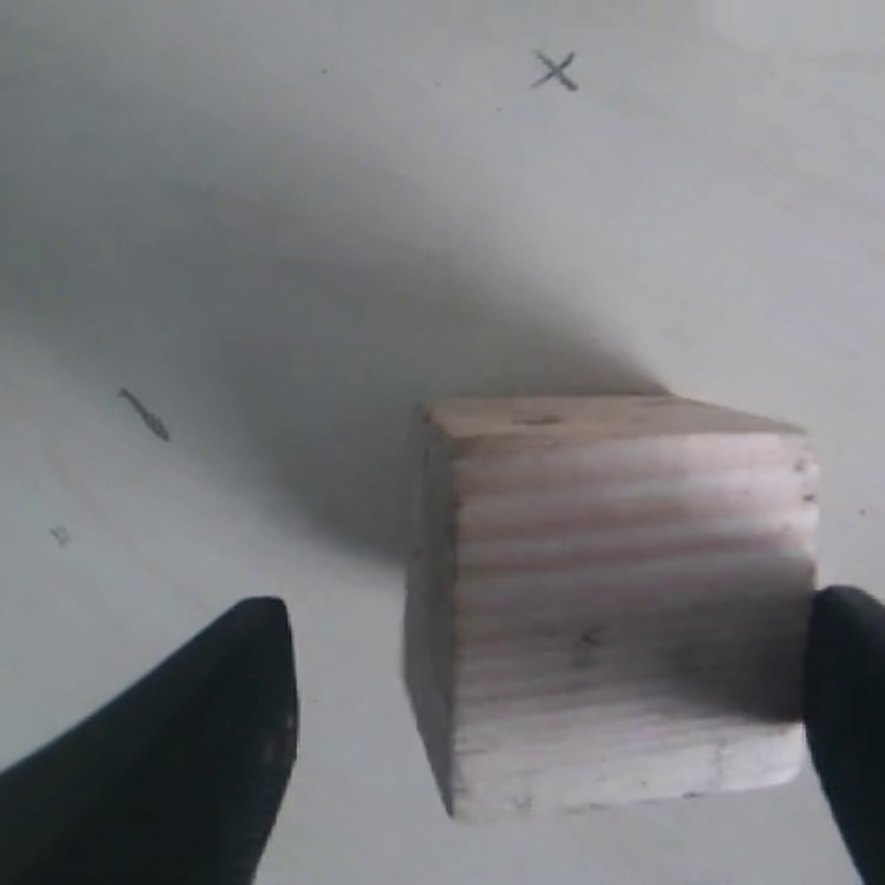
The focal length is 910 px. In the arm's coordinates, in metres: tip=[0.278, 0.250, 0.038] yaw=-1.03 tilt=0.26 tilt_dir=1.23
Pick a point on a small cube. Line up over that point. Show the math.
Small cube: pixel (613, 572)
Going straight down, the gripper lands at: (552, 662)
Gap right in the picture ≈ 0.008 m
Gap up in the picture ≈ 0.015 m
Picture right, in the arm's axes = (cos(yaw), sin(yaw)) = (cos(-1.03), sin(-1.03)) = (0.515, -0.857)
Picture up, in the arm's axes = (-sin(yaw), cos(yaw)) = (0.857, 0.515)
Move = gap right · picture right + gap up · picture up = 0.008 · (0.515, -0.857) + 0.015 · (0.857, 0.515) = (0.017, 0.001) m
New position = tip + move = (0.278, 0.250) + (0.017, 0.001) = (0.295, 0.251) m
Length of the move = √(0.017² + 0.001²) = 0.017 m
Lined up before the move (within 0.02 m)? 0.017 < 0.02, so yes
